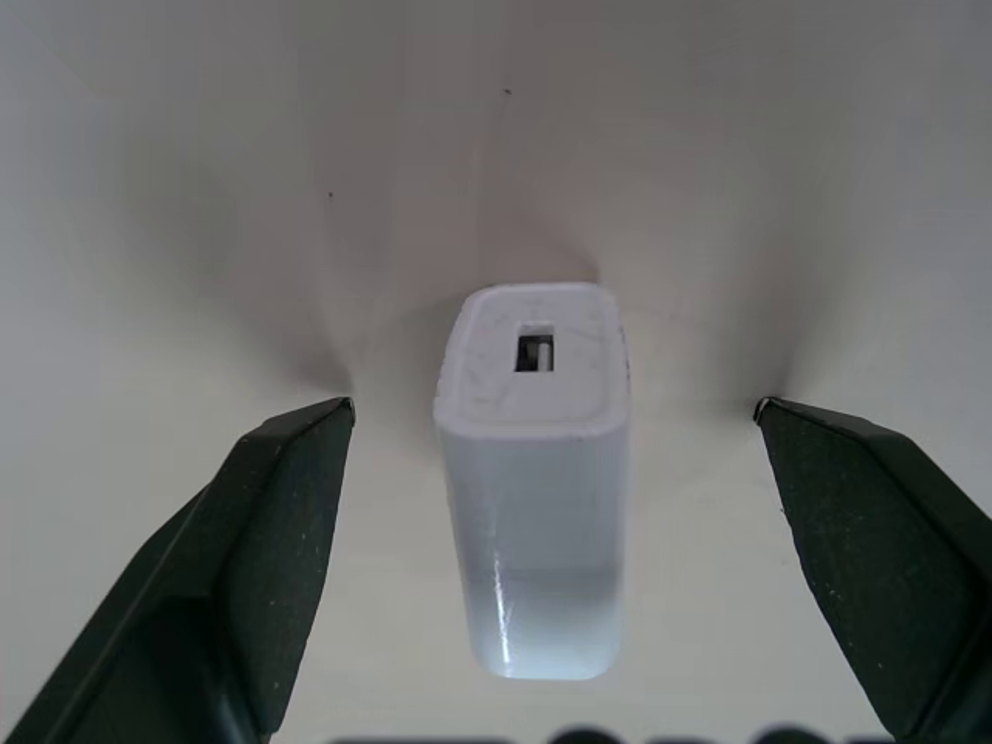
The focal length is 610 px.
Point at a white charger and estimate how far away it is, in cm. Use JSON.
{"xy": [533, 464], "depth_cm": 7.4}
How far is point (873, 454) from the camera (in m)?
0.07
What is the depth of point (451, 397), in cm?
7.8
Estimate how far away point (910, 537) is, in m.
0.07
